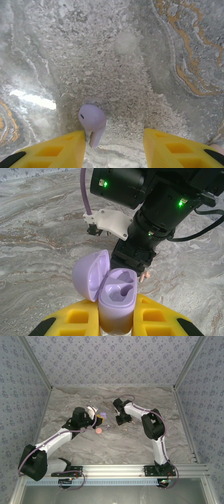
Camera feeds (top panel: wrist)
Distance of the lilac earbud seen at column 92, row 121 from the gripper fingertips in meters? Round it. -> 0.02 m
